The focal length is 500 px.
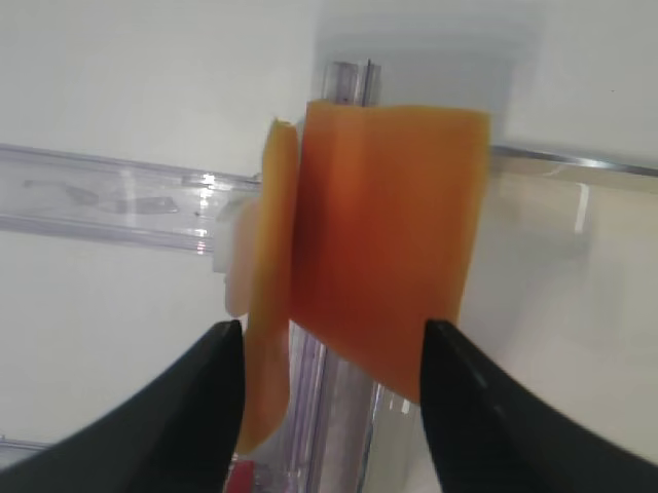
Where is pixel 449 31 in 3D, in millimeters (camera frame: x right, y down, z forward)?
(47, -75, 197)

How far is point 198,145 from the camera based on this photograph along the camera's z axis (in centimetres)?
20.6

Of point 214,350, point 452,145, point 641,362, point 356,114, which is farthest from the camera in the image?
point 641,362

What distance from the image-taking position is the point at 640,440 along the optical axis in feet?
0.79

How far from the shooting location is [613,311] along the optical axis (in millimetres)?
226

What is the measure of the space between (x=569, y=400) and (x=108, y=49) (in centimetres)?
25.0

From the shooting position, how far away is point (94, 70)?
0.20 meters

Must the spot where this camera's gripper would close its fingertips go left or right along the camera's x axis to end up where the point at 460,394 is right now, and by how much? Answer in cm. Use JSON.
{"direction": "right", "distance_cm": 2.2}

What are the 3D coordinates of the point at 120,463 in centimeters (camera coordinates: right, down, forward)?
(-2.6, 3.0, 6.3)

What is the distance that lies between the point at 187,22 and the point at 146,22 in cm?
1.6

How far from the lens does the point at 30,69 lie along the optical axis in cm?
19.9

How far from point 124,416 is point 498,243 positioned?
17.8 cm

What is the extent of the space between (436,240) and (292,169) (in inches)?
1.75

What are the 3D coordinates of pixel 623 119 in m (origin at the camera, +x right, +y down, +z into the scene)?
(0.119, -0.042, 0.205)

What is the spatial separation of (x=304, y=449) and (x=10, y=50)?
8.33 inches

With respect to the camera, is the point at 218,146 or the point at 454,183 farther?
the point at 218,146

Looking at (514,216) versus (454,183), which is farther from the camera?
(514,216)

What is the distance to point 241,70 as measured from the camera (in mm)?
200

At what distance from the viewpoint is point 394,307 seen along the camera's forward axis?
0.15 m

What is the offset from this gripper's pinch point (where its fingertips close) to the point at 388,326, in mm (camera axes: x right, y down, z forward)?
(16, 2, 27)

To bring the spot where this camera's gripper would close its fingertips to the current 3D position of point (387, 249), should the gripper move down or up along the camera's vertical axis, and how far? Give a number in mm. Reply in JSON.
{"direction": "up", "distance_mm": 21}

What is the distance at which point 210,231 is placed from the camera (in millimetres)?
215

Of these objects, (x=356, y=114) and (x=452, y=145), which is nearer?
(x=452, y=145)

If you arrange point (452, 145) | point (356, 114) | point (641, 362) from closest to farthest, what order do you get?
1. point (452, 145)
2. point (356, 114)
3. point (641, 362)

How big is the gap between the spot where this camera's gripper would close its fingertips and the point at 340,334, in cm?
4.5

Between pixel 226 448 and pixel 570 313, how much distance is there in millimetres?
178

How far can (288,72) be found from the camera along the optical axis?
200 mm
